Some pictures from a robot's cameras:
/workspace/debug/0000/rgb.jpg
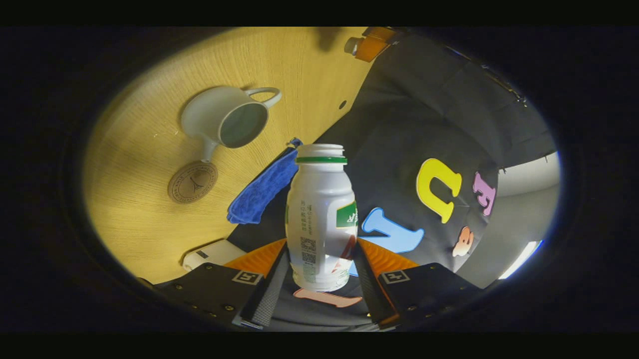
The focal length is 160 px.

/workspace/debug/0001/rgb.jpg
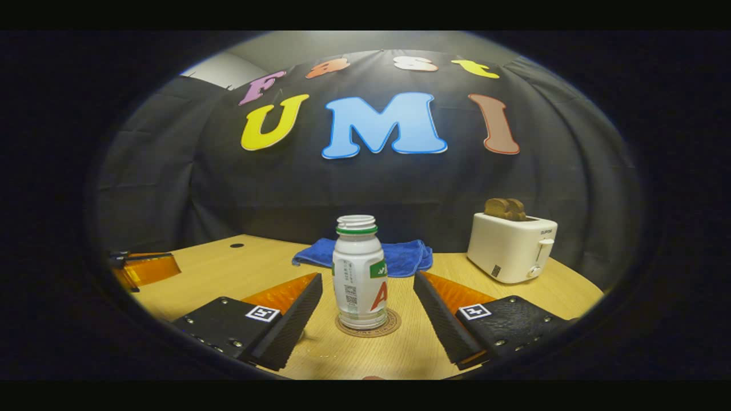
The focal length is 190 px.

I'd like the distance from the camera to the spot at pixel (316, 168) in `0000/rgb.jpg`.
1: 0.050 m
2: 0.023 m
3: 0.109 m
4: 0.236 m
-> 3
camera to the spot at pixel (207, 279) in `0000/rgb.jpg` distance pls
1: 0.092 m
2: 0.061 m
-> 2
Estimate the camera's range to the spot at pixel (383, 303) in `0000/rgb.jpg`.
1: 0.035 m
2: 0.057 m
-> 2
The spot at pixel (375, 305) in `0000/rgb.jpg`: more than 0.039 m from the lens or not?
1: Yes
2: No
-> 1
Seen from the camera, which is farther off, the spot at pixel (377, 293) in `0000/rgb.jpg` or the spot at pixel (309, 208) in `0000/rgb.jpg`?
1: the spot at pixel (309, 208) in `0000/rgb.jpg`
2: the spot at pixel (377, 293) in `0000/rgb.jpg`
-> 1
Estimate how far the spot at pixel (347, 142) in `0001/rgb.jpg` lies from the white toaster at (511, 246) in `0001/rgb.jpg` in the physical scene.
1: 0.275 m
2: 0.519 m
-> 2
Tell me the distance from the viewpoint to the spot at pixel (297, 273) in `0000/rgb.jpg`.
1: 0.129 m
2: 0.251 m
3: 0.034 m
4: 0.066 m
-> 1
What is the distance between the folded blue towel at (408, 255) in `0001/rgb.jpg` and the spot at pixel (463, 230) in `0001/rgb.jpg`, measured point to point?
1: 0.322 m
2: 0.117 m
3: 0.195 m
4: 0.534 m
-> 3
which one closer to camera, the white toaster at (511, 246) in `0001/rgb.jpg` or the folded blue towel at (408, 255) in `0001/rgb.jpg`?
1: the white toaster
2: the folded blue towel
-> 1
